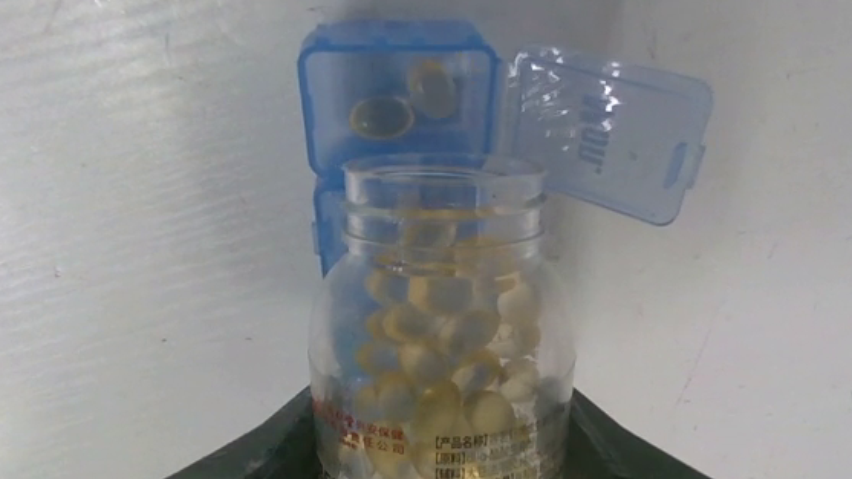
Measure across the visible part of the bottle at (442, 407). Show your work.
True span ≈ 4.6 cm
Endpoints: (315, 414), (567, 401)
Span in the image = √((567 - 315)² + (414 - 401)²) = 252 px
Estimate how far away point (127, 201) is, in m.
0.145
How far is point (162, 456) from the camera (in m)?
0.207
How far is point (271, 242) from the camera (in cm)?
15.8
